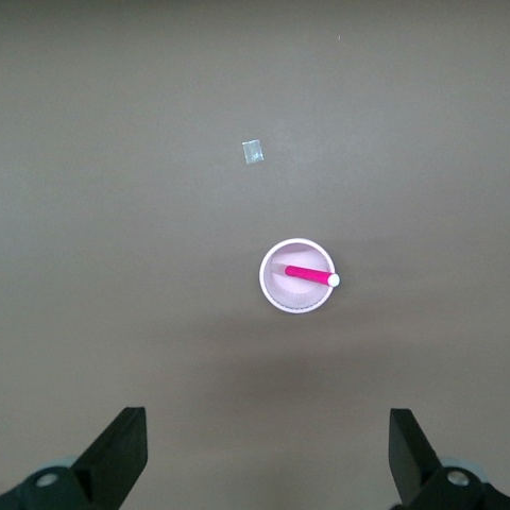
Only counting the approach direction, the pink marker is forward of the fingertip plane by 13 in.
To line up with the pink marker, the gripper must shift right.
